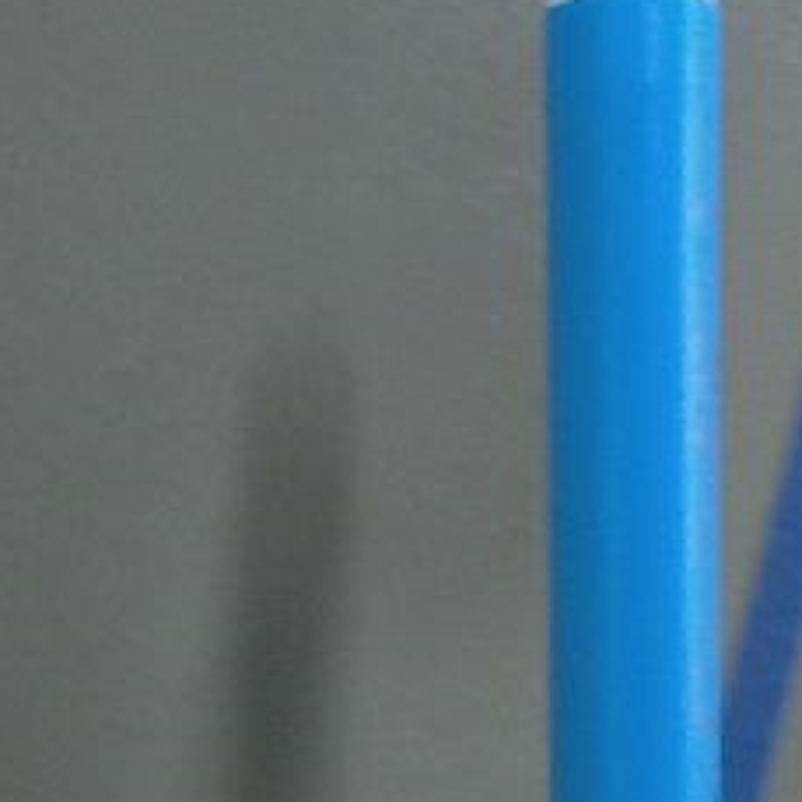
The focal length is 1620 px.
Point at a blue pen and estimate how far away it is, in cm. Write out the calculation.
Location: (635, 47)
Endpoints: (551, 570), (716, 570)
Size in pixels = 716 - 551 = 165 px
Physical size ~ 1.4 cm
Depth = focal length * physical size / size in pixels = 1620 * 1.4 / 165 = 13.7 cm
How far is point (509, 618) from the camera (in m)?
0.242
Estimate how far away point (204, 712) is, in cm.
23.6
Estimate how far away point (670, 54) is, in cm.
12.9
